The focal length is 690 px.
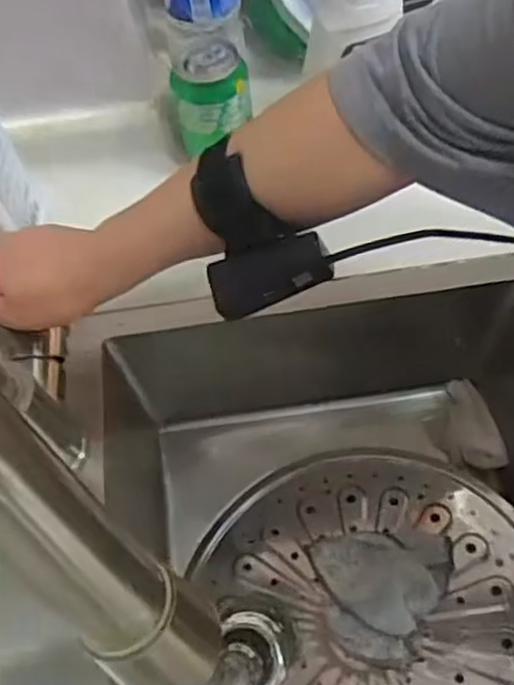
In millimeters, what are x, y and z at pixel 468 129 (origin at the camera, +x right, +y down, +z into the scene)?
(103, -104, 331)

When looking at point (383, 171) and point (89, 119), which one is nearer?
point (383, 171)

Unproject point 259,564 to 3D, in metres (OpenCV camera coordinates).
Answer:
(0.002, 0.201, 0.645)

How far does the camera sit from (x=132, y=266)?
426mm

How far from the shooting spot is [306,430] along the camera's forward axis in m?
0.721

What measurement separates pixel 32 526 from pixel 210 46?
1.607 ft

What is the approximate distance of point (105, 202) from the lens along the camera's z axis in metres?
0.647

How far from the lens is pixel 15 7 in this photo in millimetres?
600

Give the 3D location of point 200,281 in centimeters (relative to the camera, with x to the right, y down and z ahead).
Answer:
(-4.6, -5.1, 57.2)

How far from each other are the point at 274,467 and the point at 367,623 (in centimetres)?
18.2

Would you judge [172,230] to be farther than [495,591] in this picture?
No

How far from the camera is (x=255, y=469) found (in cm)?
71.0

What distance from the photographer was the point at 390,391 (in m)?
0.728

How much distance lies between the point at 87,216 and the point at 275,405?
26.9 cm

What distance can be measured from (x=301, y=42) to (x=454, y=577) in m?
0.501

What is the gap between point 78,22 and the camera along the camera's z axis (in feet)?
1.984

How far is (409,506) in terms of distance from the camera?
2.121ft

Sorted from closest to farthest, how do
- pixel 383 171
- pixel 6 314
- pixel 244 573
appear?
pixel 383 171 → pixel 6 314 → pixel 244 573

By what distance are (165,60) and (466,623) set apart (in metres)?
0.557

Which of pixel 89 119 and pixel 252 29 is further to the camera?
pixel 252 29

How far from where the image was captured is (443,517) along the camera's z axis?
625mm

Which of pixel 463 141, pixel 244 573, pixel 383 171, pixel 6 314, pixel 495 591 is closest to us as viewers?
pixel 463 141
